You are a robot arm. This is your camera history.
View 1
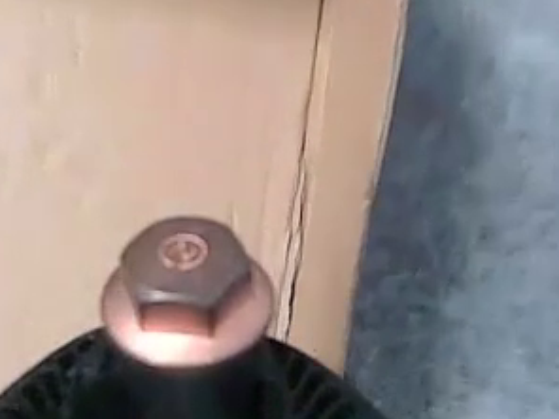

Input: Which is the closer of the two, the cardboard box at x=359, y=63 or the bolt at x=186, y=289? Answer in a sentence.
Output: Looking at the cardboard box at x=359, y=63 and the bolt at x=186, y=289, the camera sits closer to the bolt.
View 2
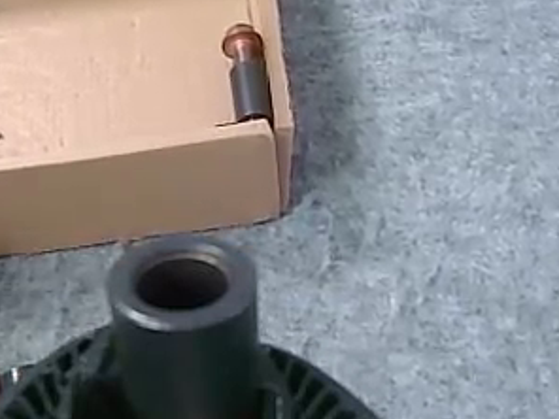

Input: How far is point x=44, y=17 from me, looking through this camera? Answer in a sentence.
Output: The camera depth at point x=44, y=17 is 46.4 cm.
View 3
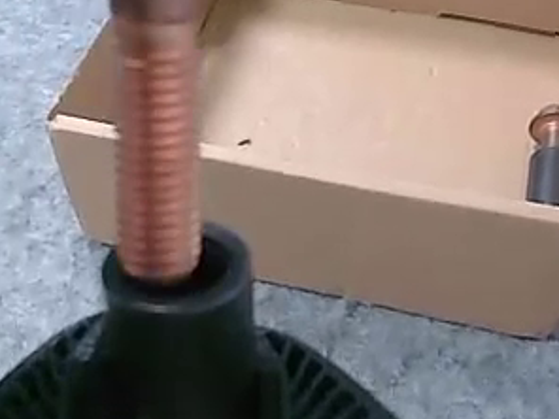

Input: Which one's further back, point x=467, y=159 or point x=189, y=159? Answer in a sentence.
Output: Ranking point x=467, y=159 and point x=189, y=159 by depth, the farther comes out as point x=467, y=159.
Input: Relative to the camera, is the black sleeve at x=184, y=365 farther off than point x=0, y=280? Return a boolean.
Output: False
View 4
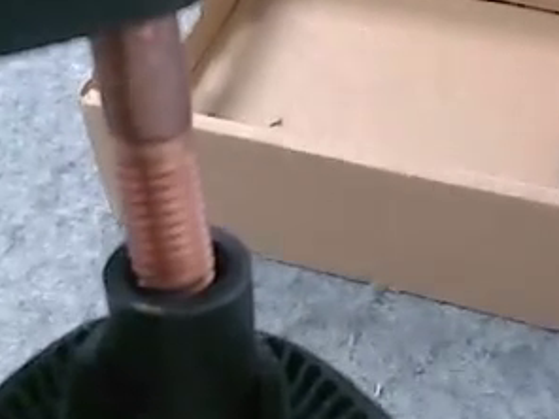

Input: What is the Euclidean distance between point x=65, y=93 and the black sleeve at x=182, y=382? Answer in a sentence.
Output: As the crow flies, point x=65, y=93 to the black sleeve at x=182, y=382 is 30.1 cm.
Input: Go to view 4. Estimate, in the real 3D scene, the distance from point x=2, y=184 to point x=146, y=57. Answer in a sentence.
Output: Between point x=2, y=184 and point x=146, y=57, the distance is 28.1 cm.
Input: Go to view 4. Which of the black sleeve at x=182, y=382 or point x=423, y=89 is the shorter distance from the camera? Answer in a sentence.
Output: The nearer to the camera, of the black sleeve at x=182, y=382 and point x=423, y=89, is the black sleeve at x=182, y=382.
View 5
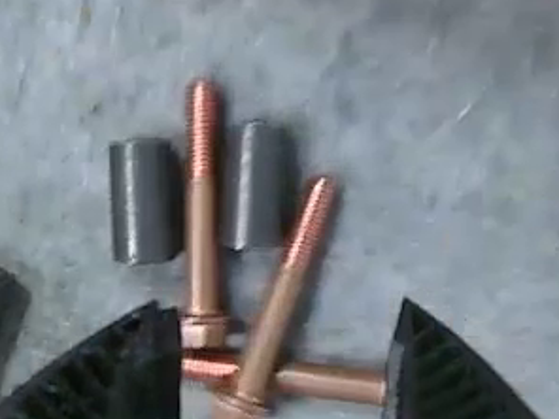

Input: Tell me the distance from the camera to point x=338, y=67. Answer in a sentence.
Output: From the lens, point x=338, y=67 is about 23.8 cm away.
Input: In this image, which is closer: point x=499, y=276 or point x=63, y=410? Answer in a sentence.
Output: Looking at point x=499, y=276 and point x=63, y=410, the camera sits closer to point x=63, y=410.
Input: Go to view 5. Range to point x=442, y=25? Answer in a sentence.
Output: Point x=442, y=25 appears at a camera distance of 23.5 cm.
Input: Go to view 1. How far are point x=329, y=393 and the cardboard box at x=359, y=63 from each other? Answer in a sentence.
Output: A straight line from point x=329, y=393 to the cardboard box at x=359, y=63 would be 10.8 cm long.
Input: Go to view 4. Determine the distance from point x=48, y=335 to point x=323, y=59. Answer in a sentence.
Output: The distance separating point x=48, y=335 and point x=323, y=59 is roughly 18.1 cm.
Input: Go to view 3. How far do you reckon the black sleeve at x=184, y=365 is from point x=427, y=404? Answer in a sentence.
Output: Measured point to point, the black sleeve at x=184, y=365 and point x=427, y=404 are 19.6 cm apart.
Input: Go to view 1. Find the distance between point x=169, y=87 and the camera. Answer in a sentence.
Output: Point x=169, y=87 has a depth from the camera of 22.3 cm.
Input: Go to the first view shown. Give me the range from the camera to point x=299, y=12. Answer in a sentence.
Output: Point x=299, y=12 appears at a camera distance of 22.7 cm.
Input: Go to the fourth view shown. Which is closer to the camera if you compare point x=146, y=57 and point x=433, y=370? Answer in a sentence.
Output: When point x=146, y=57 and point x=433, y=370 are compared by distance to the camera, the closer is point x=146, y=57.
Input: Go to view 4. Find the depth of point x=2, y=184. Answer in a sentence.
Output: Relative to the camera, point x=2, y=184 sits at a depth of 35.6 cm.
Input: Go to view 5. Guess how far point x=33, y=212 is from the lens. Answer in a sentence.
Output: Point x=33, y=212 appears at a camera distance of 24.6 cm.
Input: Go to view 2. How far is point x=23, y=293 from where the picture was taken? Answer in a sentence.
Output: Point x=23, y=293 sits 37.7 cm from the camera.
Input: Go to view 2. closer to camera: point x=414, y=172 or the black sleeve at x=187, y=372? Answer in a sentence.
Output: Of point x=414, y=172 and the black sleeve at x=187, y=372, the lower depth value goes to the black sleeve at x=187, y=372.
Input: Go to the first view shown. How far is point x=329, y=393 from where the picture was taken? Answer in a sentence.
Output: The camera sees point x=329, y=393 at a depth of 11.3 cm.
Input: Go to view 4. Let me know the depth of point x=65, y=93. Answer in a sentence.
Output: The camera is separated from point x=65, y=93 by 39.4 cm.
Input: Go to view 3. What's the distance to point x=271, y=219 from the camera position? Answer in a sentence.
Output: From where the picture was taken, point x=271, y=219 is about 29.9 cm away.
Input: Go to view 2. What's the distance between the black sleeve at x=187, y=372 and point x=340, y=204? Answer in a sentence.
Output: The 3D distance between the black sleeve at x=187, y=372 and point x=340, y=204 comes to 28.0 cm.
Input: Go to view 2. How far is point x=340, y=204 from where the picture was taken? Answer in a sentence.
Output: As far as I can tell, point x=340, y=204 is 39.0 cm from the camera.
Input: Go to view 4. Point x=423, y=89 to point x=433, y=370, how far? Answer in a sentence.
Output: Taking depth into account, point x=423, y=89 and point x=433, y=370 are 14.0 cm apart.
